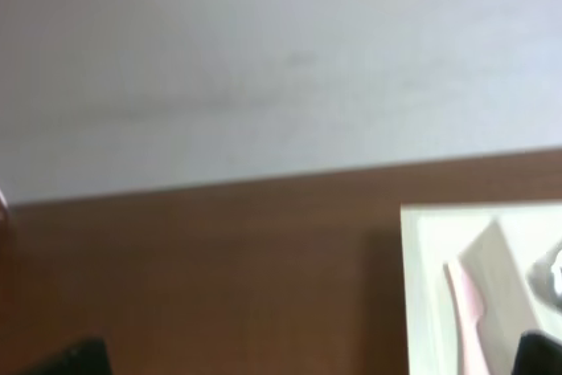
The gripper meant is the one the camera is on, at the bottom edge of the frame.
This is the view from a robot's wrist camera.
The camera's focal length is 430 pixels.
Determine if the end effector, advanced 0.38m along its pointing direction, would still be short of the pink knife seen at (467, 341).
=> No
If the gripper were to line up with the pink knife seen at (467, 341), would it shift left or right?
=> Right
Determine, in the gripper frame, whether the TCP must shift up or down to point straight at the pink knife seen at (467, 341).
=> Down
